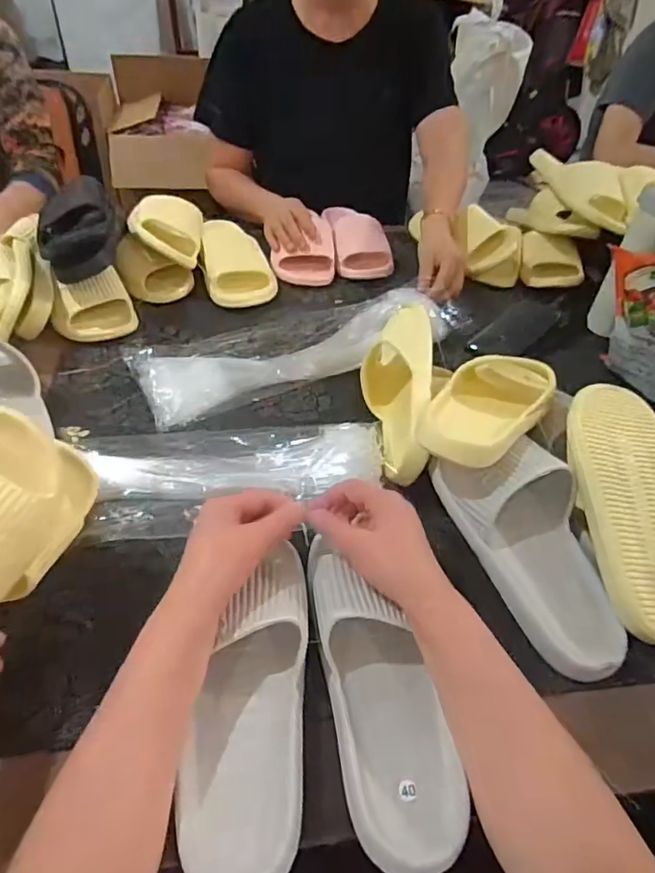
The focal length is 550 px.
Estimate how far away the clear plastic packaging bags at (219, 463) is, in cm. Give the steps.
Edge pixels: (98, 490), (382, 473)
Physical size ~ 30.1 cm
Size in the image = sqrt((382 - 98)**2 + (490 - 473)**2) = 285 px
Distance from the camera = focal length * physical size / size in the image = 550 * 30.1 / 285 = 58.1 cm
